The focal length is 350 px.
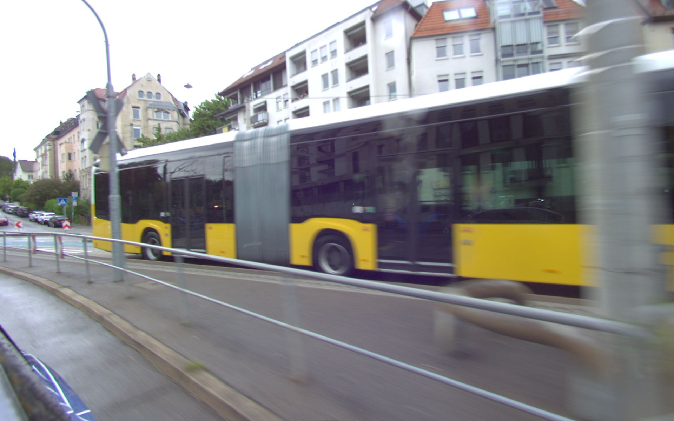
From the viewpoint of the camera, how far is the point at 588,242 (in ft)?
15.6

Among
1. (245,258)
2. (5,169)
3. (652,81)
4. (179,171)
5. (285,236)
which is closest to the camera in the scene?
(652,81)

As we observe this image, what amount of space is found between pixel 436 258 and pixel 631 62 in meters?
3.66

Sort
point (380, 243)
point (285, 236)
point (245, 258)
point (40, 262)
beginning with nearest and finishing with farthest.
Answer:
1. point (380, 243)
2. point (285, 236)
3. point (245, 258)
4. point (40, 262)

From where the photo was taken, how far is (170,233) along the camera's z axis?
30.6 ft

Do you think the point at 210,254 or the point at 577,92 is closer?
the point at 577,92

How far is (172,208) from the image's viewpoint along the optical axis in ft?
30.9

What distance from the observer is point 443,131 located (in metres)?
5.79

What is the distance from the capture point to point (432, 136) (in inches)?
226

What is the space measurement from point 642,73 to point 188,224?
29.4ft

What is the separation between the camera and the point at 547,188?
492 cm

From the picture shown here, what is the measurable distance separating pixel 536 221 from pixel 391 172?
273 cm

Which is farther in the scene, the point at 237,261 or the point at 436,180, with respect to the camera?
the point at 237,261

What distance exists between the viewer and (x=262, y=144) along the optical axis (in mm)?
7745

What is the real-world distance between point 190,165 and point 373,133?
16.6ft

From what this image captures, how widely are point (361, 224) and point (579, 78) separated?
13.2 ft

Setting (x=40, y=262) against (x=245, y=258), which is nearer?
(x=245, y=258)

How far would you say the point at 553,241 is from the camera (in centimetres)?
496

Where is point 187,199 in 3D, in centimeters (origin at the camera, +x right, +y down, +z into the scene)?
(-371, -25, 900)

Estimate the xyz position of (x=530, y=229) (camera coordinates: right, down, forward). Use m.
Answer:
(2.88, 0.29, 5.08)

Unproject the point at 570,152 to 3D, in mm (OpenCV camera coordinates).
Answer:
(2087, -486, 3057)

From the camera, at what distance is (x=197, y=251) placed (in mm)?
8794

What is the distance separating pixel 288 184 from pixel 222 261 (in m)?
3.59
